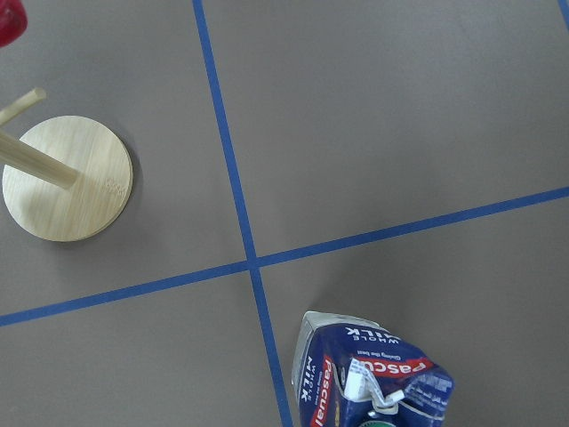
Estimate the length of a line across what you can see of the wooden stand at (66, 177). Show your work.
True span: about 12.7 cm
Edge pixels: (62, 117), (72, 240)
Span in pixels = sqrt((72 - 62)^2 + (240 - 117)^2) = 123 px
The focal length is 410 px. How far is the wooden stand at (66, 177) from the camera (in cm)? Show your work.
Depth = focal length * true span / span in pixels = 410 * 12.7 / 123 = 42.3 cm
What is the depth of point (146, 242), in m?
0.42
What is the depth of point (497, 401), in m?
0.40
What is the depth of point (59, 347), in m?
0.40
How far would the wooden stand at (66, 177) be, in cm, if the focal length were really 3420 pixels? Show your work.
Depth = focal length * true span / span in pixels = 3420 * 12.7 / 123 = 353.1 cm
